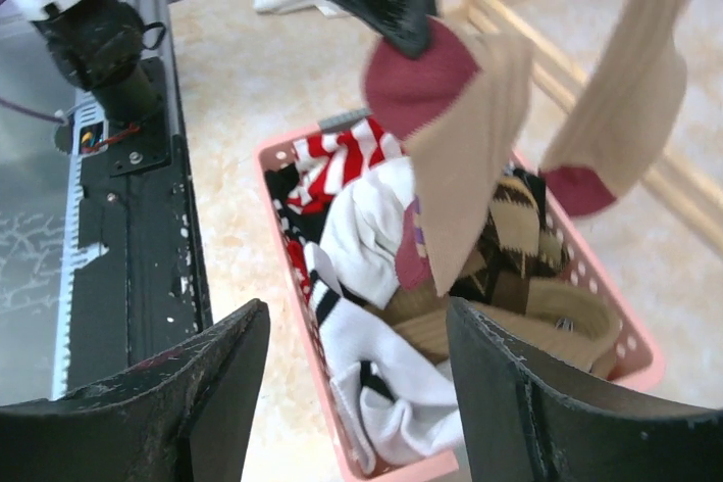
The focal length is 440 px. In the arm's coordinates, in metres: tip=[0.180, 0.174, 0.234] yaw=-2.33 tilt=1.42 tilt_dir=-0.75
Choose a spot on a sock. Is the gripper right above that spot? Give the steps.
Sock: pixel (608, 143)
Spot straight below the gripper: (375, 409)
Error right in the picture ≈ 0.179 m
Error up in the picture ≈ 0.181 m
Picture right, in the arm's axes = (cos(yaw), sin(yaw)) = (cos(-2.33), sin(-2.33)) = (-0.688, -0.725)
Picture up, in the arm's axes = (-sin(yaw), cos(yaw)) = (0.725, -0.688)
Move = error right · picture right + error up · picture up = 0.179 · (-0.688, -0.725) + 0.181 · (0.725, -0.688) = (0.008, -0.254) m
New position = tip + move = (0.180, 0.174) + (0.008, -0.254) = (0.188, -0.080) m
Distance to move = √(0.008² + (-0.254)²) = 0.254 m
Lined up (within 0.02 m)? 0.254 ≥ 0.02, so no
